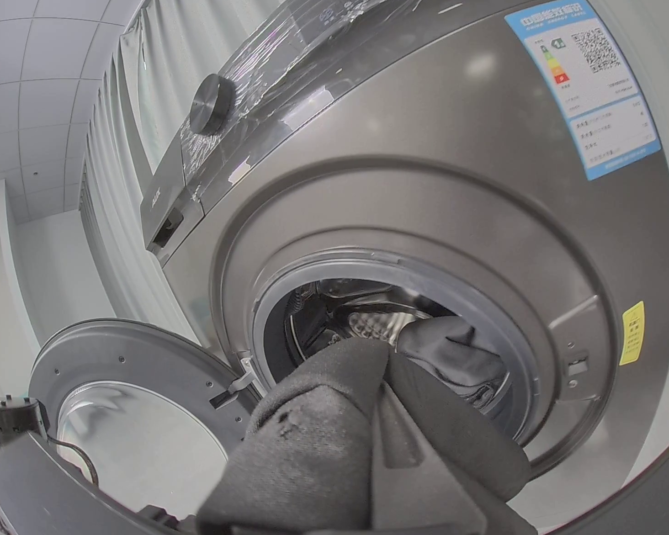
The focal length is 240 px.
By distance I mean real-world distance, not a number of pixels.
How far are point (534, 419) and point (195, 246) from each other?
40.9 cm

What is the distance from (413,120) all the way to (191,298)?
368 mm

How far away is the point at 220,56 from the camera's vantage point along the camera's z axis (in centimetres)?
74.1

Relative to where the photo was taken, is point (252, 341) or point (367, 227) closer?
point (367, 227)

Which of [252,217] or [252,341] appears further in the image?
[252,341]

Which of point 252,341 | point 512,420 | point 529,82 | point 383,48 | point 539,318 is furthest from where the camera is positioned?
point 252,341

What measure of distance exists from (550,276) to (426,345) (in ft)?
0.815

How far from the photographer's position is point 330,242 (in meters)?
0.191

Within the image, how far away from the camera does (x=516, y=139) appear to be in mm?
99

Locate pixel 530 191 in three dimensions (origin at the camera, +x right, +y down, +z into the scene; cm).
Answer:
(11.3, -4.3, 10.5)

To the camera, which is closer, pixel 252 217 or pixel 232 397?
pixel 252 217

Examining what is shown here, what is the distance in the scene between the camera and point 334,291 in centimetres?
57.3

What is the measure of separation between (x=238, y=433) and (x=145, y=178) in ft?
4.724

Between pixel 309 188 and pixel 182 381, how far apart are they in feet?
0.996

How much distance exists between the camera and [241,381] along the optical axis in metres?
0.316

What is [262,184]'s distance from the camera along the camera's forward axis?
191 millimetres

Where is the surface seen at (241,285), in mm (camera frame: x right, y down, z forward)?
(-109, 21, 269)

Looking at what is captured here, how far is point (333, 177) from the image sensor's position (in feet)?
0.537

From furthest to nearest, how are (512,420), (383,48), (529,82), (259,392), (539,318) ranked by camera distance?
1. (259,392)
2. (512,420)
3. (539,318)
4. (383,48)
5. (529,82)

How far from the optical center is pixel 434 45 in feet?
0.318

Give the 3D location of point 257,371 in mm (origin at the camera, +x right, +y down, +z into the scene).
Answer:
(-113, 152, 326)

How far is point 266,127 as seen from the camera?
0.167m

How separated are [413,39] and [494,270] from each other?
15.8 cm
